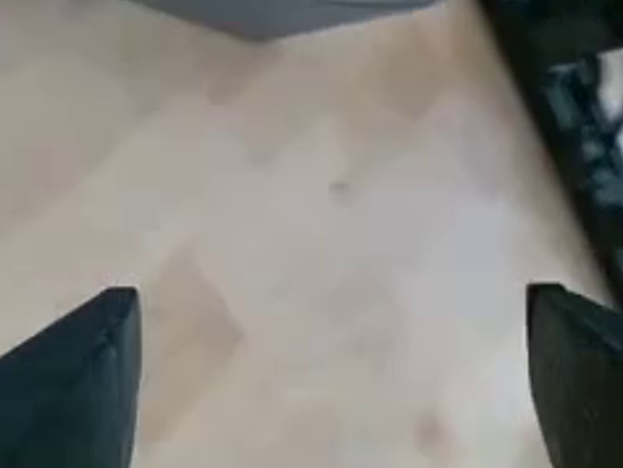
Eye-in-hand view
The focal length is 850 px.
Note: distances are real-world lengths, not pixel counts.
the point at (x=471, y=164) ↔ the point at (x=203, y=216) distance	20.9 cm
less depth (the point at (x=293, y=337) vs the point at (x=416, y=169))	the point at (x=293, y=337)
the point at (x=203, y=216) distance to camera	33.6 cm
